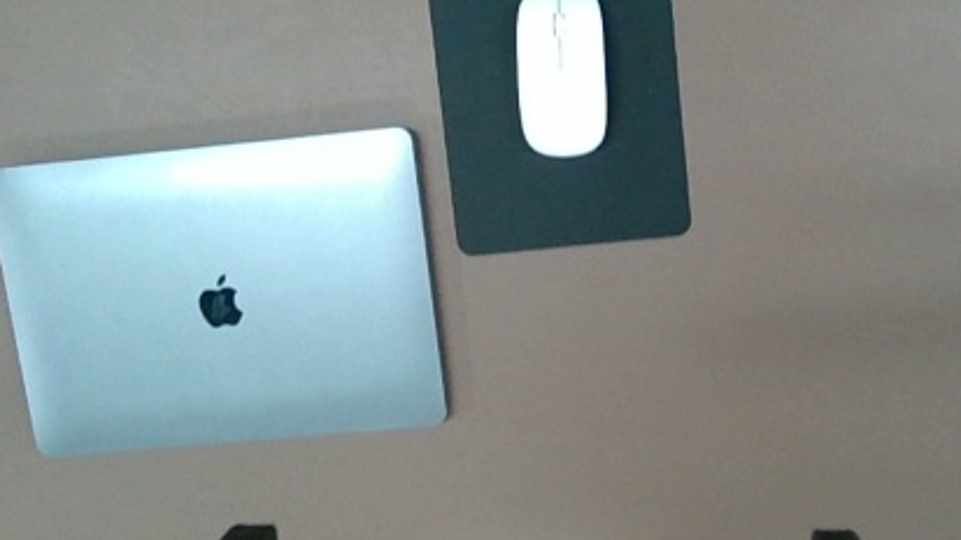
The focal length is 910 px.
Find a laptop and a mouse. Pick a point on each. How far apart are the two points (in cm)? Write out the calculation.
Laptop: at (233, 294), depth ≈ 63.3 cm
Mouse: at (559, 17), depth ≈ 59.8 cm
Difference in the image plane ≈ 29.6 cm
Depth difference = 63.3 − 59.8 = 3.5 cm
Distance = √(difference in the image plane² + depth difference²) = √(29.6² + 3.5²) = 29.8 cm
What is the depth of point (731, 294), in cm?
63.8
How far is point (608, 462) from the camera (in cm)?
65.5
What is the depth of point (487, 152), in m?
0.63
